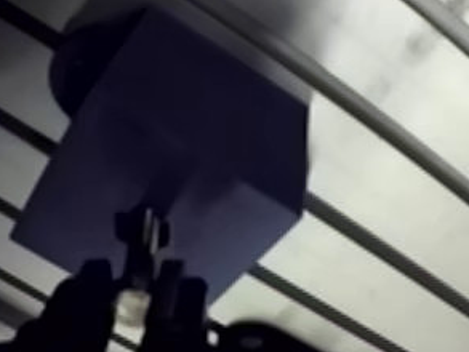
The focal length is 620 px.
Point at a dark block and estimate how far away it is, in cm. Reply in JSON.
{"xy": [186, 138], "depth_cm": 17.7}
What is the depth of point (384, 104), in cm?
23.4
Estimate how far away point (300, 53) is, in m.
0.231
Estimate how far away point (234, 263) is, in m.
0.202
